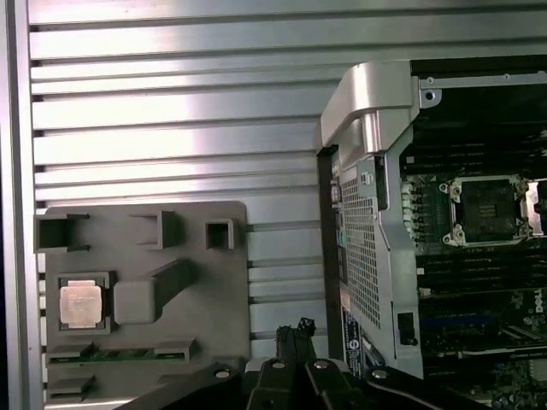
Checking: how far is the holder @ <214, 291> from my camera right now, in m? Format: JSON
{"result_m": 0.368}
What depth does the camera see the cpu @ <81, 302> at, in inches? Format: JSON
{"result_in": 13.8}
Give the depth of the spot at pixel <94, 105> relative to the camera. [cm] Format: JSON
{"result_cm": 37.8}
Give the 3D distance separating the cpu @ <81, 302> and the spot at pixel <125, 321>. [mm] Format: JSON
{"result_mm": 158}
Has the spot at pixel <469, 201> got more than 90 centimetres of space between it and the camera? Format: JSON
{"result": false}
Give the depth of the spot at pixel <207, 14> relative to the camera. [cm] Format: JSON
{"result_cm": 38.1}
